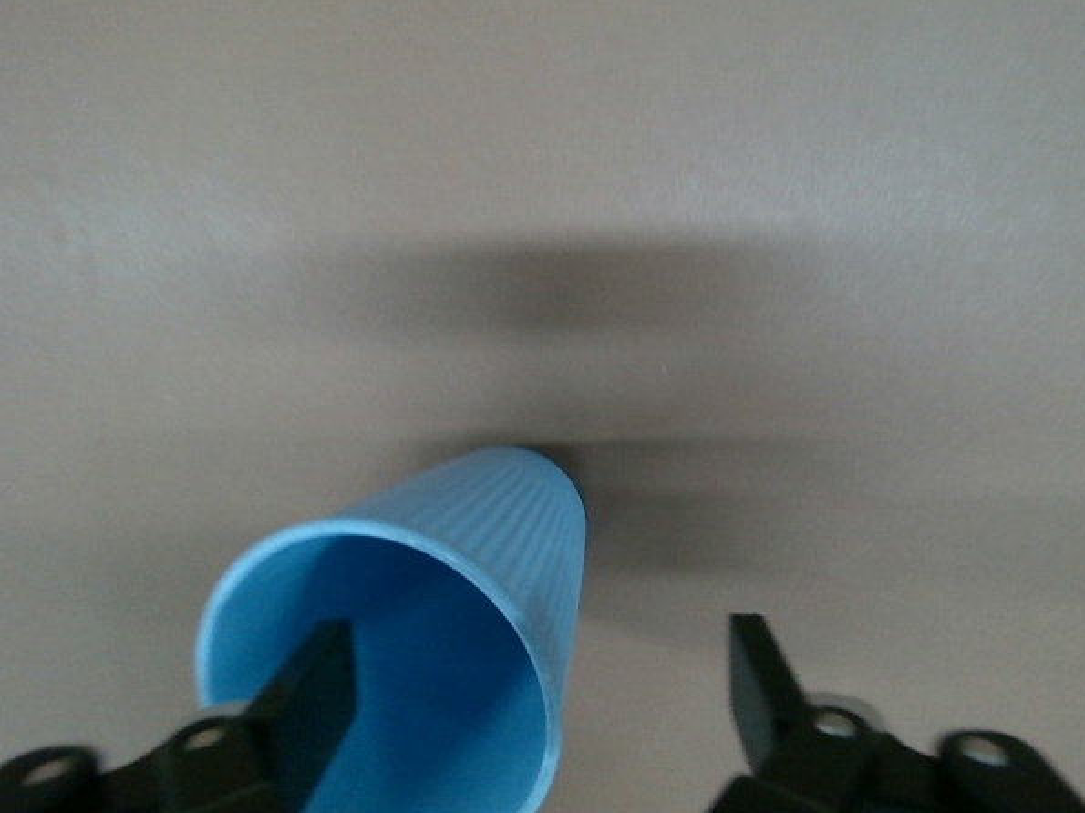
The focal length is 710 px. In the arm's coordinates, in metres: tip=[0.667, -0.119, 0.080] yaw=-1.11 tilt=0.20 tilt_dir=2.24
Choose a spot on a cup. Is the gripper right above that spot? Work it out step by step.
Cup: at (471, 704)
Where the gripper would land: (564, 587)
Offset right in the image: about -0.026 m
Offset up in the image: about -0.035 m
Image right, in the arm's axes = (cos(yaw), sin(yaw)) = (cos(-1.11), sin(-1.11)) = (0.445, -0.896)
Image up, in the arm's axes = (-sin(yaw), cos(yaw)) = (0.896, 0.445)
Move = offset right * image right + offset up * image up = -0.026 * (0.445, -0.896) + (-0.035) * (0.896, 0.445) = (-0.043, 0.008) m
Goal = tip + move = (0.667, -0.119) + (-0.043, 0.008) = (0.624, -0.111) m
Distance to move = sqrt((-0.043)^2 + 0.008^2) = 0.044 m
Lined up (within 0.02 m)? 0.044 >= 0.02, so no
